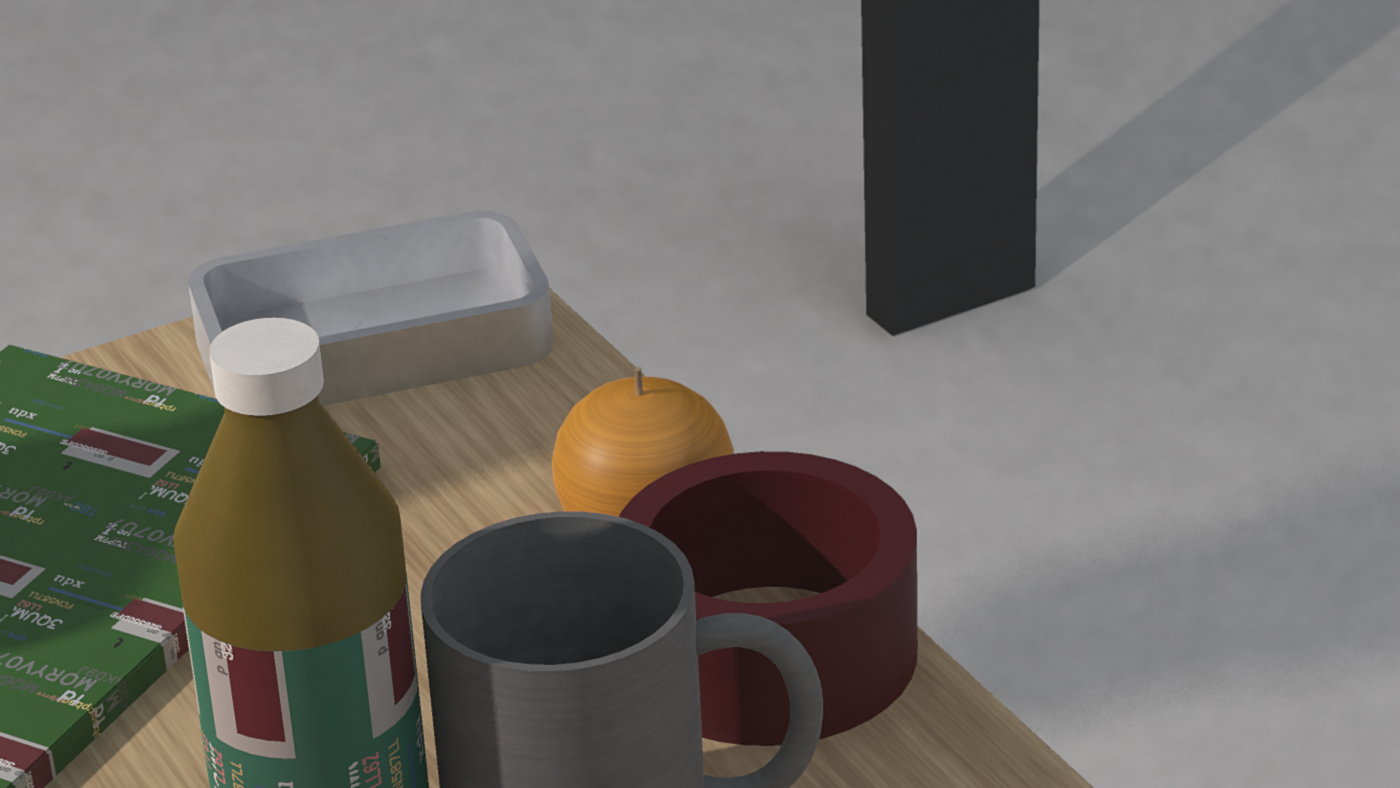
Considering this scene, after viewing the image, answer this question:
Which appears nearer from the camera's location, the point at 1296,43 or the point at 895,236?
the point at 895,236

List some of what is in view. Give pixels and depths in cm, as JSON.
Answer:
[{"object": "bottle", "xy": [295, 585], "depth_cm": 93.8}, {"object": "mug", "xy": [595, 705], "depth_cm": 97.0}]

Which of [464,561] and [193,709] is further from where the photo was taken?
[193,709]

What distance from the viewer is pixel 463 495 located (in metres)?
1.22

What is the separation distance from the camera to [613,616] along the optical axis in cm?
104.3

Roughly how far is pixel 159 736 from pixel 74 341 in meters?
1.81

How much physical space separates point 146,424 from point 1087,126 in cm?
198.4

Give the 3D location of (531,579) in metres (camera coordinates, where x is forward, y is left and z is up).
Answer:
(1.037, 0.051, -0.056)

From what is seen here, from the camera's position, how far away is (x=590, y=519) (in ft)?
3.37

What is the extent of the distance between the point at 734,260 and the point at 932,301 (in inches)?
8.09

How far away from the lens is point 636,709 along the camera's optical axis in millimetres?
978

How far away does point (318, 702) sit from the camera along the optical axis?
0.96 meters

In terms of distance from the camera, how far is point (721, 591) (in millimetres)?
1165

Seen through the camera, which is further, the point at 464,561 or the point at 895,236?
the point at 895,236

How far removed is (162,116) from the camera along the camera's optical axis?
3.23 metres

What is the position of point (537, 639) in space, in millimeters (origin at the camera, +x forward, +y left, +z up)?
(1049, 50, -76)

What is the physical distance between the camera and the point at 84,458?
1234mm

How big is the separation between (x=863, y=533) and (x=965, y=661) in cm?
133.6
